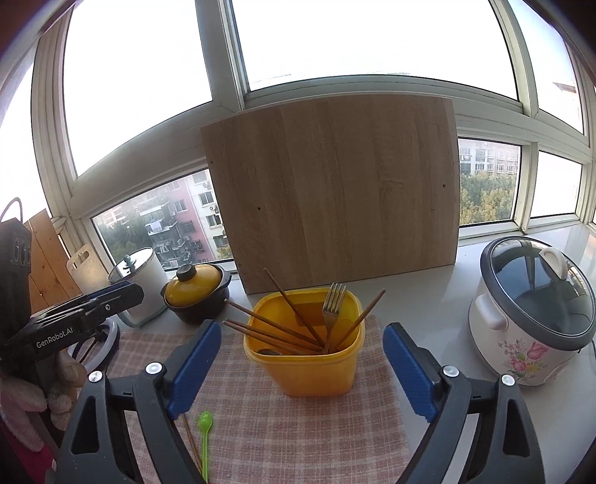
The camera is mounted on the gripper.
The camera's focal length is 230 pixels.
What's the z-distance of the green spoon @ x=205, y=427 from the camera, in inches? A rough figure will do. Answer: 11 in.
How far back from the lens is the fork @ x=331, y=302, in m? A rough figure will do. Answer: 0.30 m.
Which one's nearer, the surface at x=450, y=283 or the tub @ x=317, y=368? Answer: The tub @ x=317, y=368.
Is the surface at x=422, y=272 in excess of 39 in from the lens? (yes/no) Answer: No.
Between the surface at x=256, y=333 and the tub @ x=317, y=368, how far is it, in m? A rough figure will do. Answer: 0.09 m.
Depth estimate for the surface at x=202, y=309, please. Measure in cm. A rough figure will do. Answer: 46 cm.
